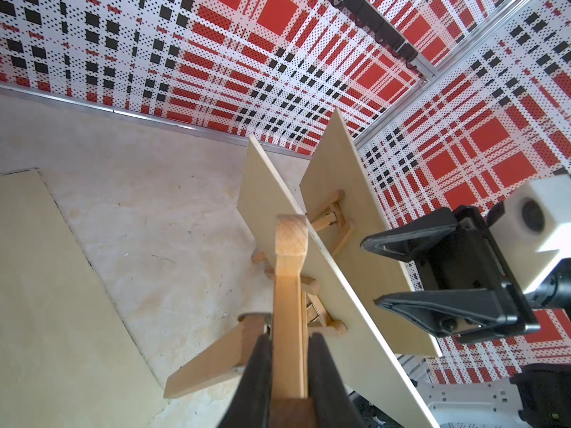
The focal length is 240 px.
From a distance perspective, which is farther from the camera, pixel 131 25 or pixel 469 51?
pixel 469 51

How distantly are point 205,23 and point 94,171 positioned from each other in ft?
1.20

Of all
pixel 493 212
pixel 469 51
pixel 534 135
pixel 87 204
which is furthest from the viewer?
pixel 469 51

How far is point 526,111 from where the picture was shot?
2.054 ft

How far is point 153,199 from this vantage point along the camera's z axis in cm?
53.4

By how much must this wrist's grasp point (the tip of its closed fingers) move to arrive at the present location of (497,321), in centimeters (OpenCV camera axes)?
(14.3, 2.0, 6.7)

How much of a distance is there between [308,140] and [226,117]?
0.34m

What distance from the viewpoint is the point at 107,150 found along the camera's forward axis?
52.4 cm

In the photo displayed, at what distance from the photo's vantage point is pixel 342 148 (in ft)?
1.64

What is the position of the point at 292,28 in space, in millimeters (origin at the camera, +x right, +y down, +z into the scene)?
(15, -403, 554)

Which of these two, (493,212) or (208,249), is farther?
(208,249)

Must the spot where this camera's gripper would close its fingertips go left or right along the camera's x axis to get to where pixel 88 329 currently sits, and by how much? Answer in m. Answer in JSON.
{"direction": "left", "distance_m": 0.310}

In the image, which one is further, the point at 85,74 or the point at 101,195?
the point at 85,74

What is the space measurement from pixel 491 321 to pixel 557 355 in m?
0.72

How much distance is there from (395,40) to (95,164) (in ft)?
2.46

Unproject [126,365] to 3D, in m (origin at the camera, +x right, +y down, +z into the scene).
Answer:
(-0.255, 0.227, 0.391)

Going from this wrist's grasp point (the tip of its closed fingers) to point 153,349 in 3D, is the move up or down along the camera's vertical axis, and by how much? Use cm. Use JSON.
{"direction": "down", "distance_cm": 17.0}

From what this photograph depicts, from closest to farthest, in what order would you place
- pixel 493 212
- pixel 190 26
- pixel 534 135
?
pixel 493 212 < pixel 190 26 < pixel 534 135

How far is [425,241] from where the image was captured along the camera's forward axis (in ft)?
0.71

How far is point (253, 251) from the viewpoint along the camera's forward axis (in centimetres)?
62.2

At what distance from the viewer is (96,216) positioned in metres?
0.46

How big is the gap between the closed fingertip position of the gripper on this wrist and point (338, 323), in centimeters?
29.3

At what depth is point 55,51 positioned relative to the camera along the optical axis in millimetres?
473

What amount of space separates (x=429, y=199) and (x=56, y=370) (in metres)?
0.97

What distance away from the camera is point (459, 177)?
74.3 centimetres

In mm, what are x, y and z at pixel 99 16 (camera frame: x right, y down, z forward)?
(-341, -339, 441)

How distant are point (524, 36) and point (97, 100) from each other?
3.634 feet
